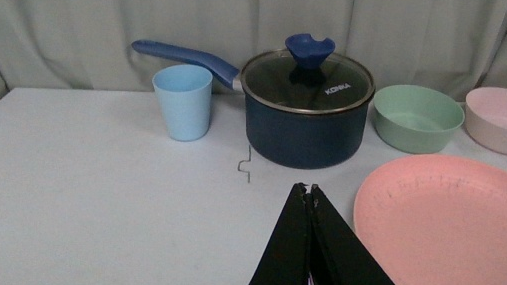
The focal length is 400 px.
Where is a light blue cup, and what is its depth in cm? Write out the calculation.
Location: (189, 112)
Edges: (182, 65), (182, 140)
Apparent size = 140 - 65 = 75 px
Real size ≈ 10.3 cm
Depth = focal length * real size / apparent size = 400 * 10.3 / 75 = 54.9 cm
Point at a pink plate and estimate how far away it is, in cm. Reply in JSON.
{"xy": [480, 249], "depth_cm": 39.2}
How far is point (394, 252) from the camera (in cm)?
38.5
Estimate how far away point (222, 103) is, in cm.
62.8
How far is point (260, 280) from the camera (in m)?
0.067
